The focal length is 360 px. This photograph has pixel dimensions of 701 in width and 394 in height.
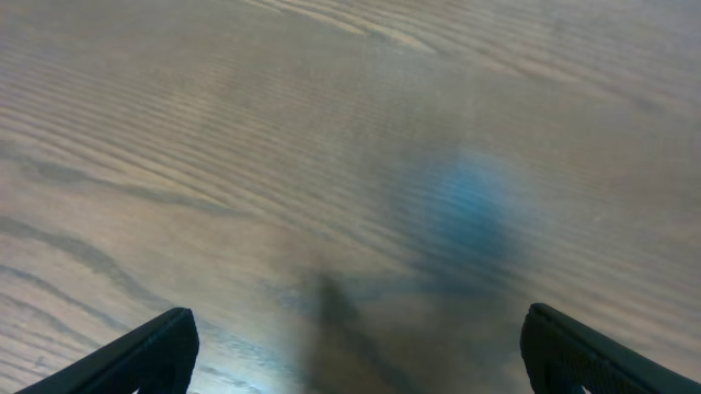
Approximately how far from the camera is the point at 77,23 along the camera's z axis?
0.293m

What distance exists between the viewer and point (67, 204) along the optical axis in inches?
8.75

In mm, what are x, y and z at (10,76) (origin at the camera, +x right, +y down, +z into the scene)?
(-258, -92, 265)

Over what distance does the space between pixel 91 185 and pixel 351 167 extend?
0.555 ft

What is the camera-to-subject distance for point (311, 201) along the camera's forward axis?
0.228 m

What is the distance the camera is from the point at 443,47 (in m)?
0.293

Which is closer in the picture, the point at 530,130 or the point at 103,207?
the point at 103,207

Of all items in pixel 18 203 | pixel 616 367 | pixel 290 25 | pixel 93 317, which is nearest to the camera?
pixel 616 367

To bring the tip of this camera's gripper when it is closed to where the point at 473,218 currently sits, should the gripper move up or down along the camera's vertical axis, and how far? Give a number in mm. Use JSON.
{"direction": "up", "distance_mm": 21}

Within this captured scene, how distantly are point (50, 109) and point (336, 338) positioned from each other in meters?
0.259

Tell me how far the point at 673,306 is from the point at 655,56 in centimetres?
21.5

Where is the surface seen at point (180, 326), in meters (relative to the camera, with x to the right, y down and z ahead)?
(-0.046, 0.034, 0.093)

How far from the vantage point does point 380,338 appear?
7.63 inches

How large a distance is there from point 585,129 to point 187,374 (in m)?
0.290

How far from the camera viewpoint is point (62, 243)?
0.211 m

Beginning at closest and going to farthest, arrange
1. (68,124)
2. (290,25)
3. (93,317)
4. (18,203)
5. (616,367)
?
(616,367)
(93,317)
(18,203)
(68,124)
(290,25)

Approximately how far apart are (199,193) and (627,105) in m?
0.321

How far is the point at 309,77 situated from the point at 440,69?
10.4cm

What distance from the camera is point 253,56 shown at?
28.3cm

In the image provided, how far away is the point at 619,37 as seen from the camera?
1.001ft

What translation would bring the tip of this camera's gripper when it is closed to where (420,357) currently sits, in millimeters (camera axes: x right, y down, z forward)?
(37, 52, 95)

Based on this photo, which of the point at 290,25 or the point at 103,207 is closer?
the point at 103,207

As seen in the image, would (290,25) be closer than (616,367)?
No

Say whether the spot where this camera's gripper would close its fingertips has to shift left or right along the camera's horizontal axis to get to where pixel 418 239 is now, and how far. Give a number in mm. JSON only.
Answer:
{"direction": "right", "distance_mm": 41}

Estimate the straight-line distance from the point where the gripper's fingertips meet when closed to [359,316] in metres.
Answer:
0.109

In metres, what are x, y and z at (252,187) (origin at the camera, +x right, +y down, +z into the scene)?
(-0.066, -0.007, 0.232)

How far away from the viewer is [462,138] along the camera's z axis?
253 mm
